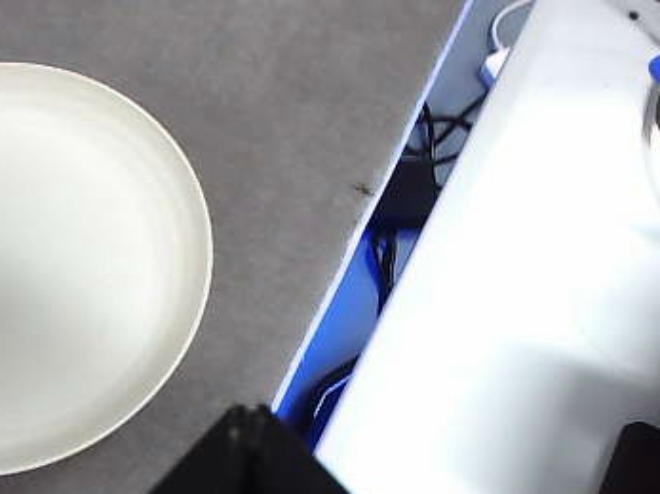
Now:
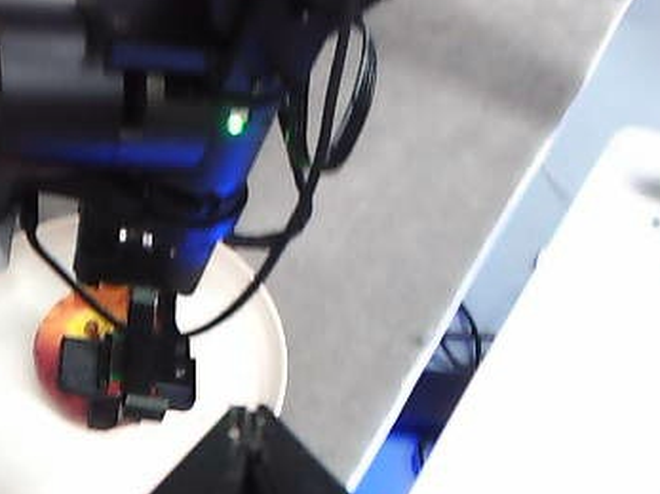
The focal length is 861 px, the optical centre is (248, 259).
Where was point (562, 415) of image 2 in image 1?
[525, 261]
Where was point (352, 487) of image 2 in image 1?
[296, 365]
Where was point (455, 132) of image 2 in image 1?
out of view
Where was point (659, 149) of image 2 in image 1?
out of view
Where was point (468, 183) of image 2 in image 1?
out of view
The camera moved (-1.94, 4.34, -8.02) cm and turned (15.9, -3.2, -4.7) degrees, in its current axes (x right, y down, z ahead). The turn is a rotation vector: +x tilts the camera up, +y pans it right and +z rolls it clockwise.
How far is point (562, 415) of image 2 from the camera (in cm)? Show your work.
Same point in image 1: (525, 261)
Lens distortion: small
Without the rotation = (525, 261) rotated by (-15.9, 3.2, 4.7) degrees = (582, 536)
Parallax in y = 536 - 415 = 121 px
Pixels from centre = 536 - 259 = 277 px
Depth = (focal length * move down - pixels from centre * move ahead) / parallax = (861 * 4.34 - 277 * (-8.02)) / 121 = (3736.74 - (-2221.54)) / 121 = 5958.28 / 121 = 49.2 cm
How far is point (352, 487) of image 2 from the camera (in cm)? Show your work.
Same point in image 1: (296, 365)
Lens distortion: small
Without the rotation = (296, 365) rotated by (-15.9, 3.2, 4.7) degrees = (330, 630)
Parallax in y = 630 - 487 = 143 px
Pixels from centre = 630 - 259 = 371 px
Depth = (focal length * move down - pixels from centre * move ahead) / parallax = (861 * 4.34 - 371 * (-8.02)) / 143 = (3736.74 - (-2975.42)) / 143 = 6712.16 / 143 = 46.9 cm
